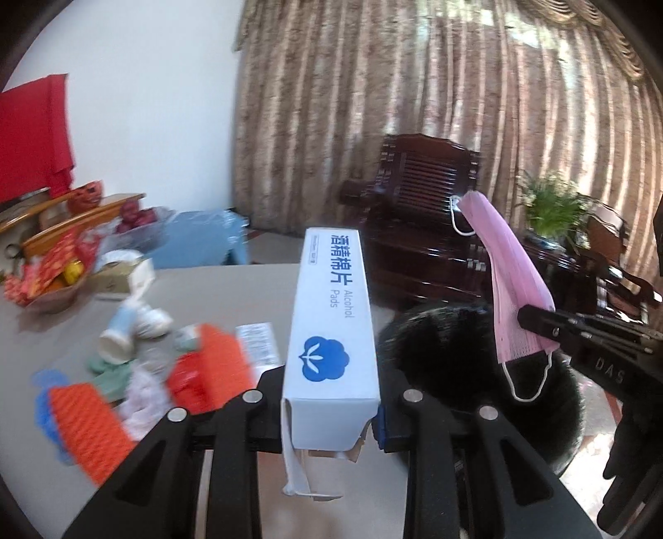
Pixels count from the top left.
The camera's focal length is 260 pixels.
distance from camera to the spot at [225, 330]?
Roughly 34.9 cm
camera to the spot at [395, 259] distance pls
Roughly 120.8 cm
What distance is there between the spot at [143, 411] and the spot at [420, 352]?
Roughly 39.4 cm
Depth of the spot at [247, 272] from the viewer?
Roughly 50.9 cm
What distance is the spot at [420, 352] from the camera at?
Roughly 38.8 cm
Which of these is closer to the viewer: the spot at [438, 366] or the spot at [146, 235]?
The spot at [438, 366]
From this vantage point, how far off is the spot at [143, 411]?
Roughly 17.4 cm
